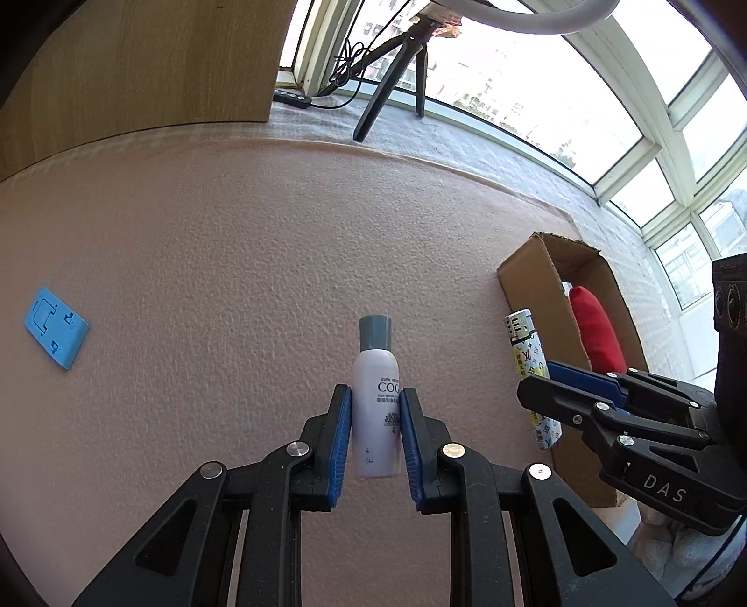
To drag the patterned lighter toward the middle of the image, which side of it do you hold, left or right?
left
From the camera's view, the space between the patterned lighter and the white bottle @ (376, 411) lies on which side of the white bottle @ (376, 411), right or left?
right
